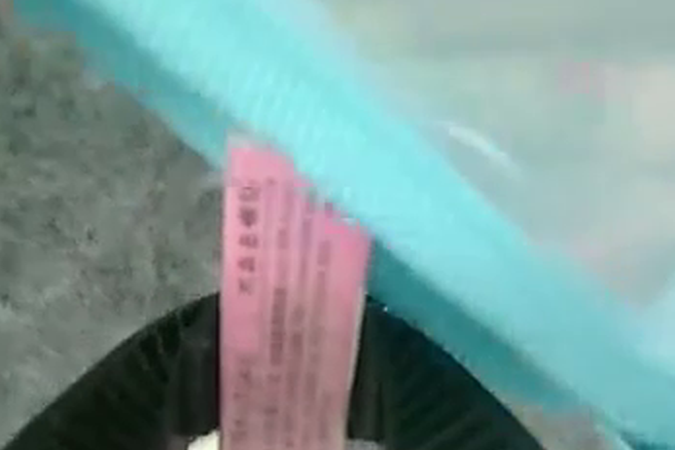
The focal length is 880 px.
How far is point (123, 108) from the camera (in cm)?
19.6
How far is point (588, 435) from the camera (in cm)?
21.9
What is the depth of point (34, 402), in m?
0.22
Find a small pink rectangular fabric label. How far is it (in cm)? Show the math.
Position in the image: (279, 404)
Opposite edges: (221, 337), (357, 341)
Size in pixels = sqrt((357 - 221)^2 + (341 - 337)^2) = 136 px
Real size: about 1.9 cm
Distance = focal length * real size / size in pixels = 880 * 1.9 / 136 = 12.3 cm
